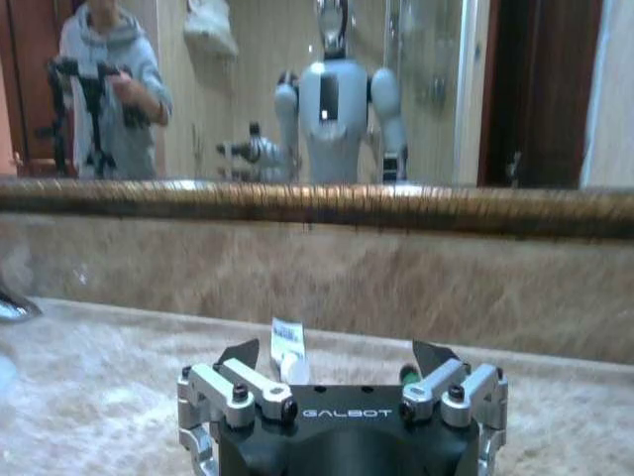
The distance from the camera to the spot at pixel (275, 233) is 511 mm.
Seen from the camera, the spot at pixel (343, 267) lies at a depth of 495 mm.
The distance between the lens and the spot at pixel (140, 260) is 567 mm.
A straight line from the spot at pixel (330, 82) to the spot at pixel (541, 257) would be 886 mm long.
